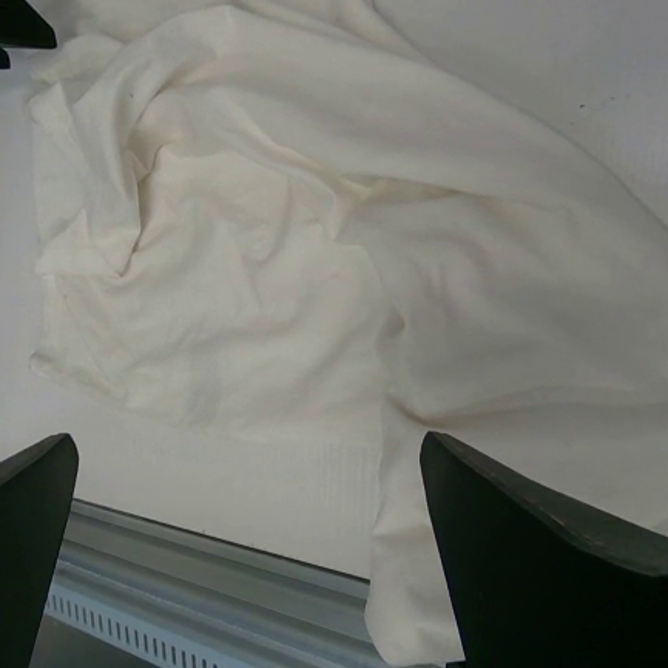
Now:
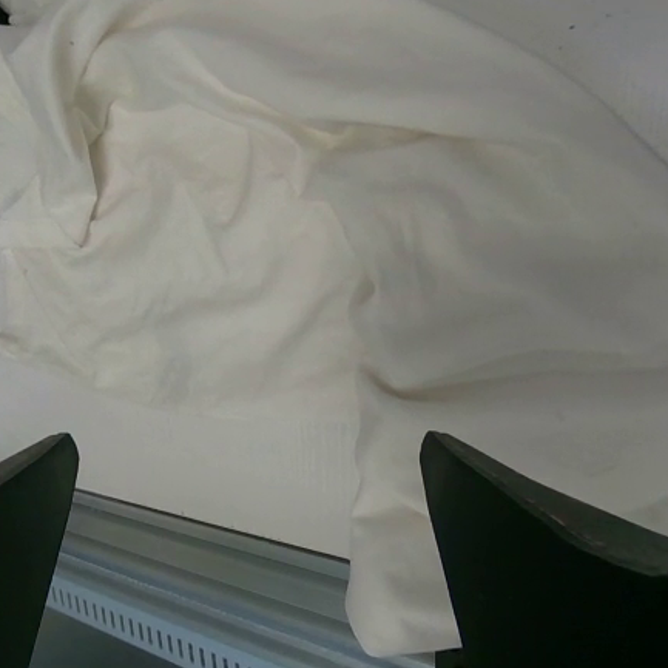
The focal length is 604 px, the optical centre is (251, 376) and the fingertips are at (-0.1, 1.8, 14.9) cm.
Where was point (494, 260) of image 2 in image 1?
[514, 304]
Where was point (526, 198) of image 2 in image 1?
[543, 251]
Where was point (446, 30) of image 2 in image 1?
[473, 102]
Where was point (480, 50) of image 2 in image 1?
[503, 121]
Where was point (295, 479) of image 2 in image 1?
[318, 499]
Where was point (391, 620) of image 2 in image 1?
[409, 631]
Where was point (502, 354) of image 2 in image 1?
[518, 387]
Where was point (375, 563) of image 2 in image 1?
[395, 578]
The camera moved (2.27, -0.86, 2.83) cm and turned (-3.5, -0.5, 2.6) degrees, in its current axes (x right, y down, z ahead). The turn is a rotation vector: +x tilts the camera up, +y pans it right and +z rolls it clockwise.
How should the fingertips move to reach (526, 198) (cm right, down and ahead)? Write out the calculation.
Match in image 1: (543, 251)
Lens distortion: small
Corrected for the turn = (543, 251) rotated by (3.5, 0.5, -2.6) degrees = (547, 198)
Disparity in x = 547 - 526 = 21 px
Pixels from centre = 547 - 251 = 296 px
Depth = (focal length * move right - pixels from centre * move ahead) / disparity = (604 * 2.27 - 296 * 2.83) / 21 = (1371.08 - 837.68) / 21 = 533.4 / 21 = 25.4 cm
Right of the camera: about 11.6 cm
Down from the camera: about -7.6 cm
Offset = (right, down, depth) - fingertips = (11.6, -7.6, 25.4) - (-0.1, 1.8, 14.9) = (11.7, -9.4, 10.5) cm
Between the fingers? no
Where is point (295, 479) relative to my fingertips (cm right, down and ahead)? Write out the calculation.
Match in image 1: (318, 499)
Lens distortion: small
Corrected for the turn = (318, 499) rotated by (3.5, 0.5, -2.6) degrees = (327, 458)
Disparity in x = 327 - 295 = 32 px
Pixels from centre = 327 - 251 = 76 px
Depth = (focal length * move right - pixels from centre * move ahead) / disparity = (604 * 2.27 - 76 * 2.83) / 32 = (1371.08 - 215.08) / 32 = 1156 / 32 = 36.1 cm
Right of the camera = (x - centre x) * depth / focal length = (295 - 251) * 36.1 / 604 = 2.6 cm
Down from the camera = (y - centre y) * depth / focal length = (479 - 376) * 36.1 / 604 = 6.2 cm
Offset = (right, down, depth) - fingertips = (2.6, 6.2, 36.1) - (-0.1, 1.8, 14.9) = (2.7, 4.4, 21.2) cm
Between the fingers? no
